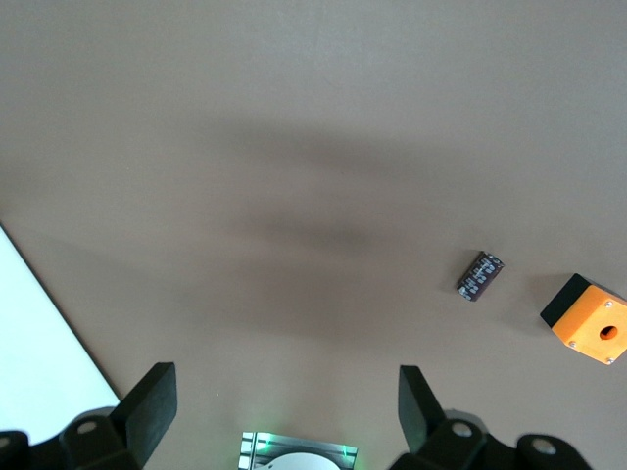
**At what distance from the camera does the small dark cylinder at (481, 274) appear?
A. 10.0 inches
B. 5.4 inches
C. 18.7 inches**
C

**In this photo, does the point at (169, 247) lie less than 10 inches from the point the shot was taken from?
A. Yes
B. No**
B

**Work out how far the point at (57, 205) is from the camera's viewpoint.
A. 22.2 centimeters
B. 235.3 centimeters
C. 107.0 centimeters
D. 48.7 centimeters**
D

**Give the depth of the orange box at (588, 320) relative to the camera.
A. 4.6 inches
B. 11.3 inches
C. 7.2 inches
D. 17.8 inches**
D

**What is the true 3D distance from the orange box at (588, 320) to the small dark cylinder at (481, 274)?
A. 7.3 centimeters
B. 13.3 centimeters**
B

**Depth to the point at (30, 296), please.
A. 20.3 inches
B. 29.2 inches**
A

